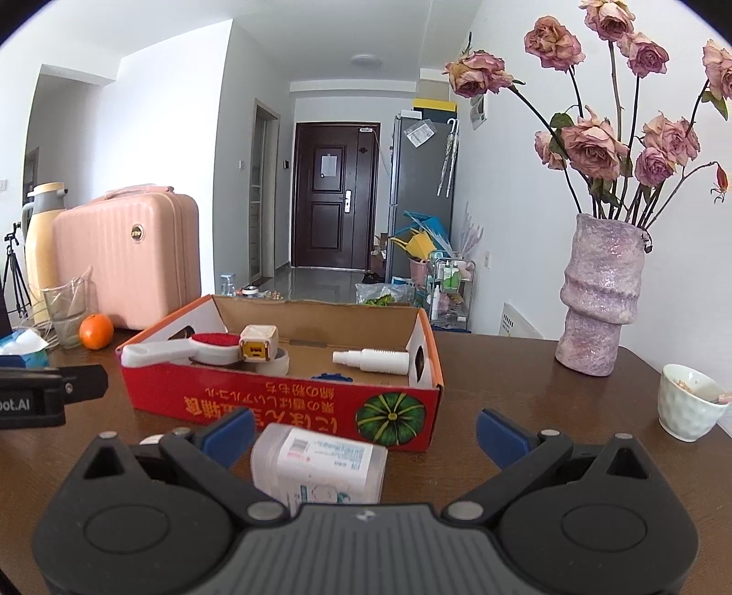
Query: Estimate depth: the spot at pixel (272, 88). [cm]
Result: The camera is 309.5 centimeters from the spot at pixel (272, 88).
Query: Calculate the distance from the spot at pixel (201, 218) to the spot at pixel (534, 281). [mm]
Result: Straight line: 2507 millimeters.
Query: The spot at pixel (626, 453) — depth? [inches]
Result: Roughly 2.6 inches from the viewpoint.
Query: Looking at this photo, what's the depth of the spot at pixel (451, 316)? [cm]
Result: Roughly 203.1 centimeters.
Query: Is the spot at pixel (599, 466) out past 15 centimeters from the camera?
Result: no
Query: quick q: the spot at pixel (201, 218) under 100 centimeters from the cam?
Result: no
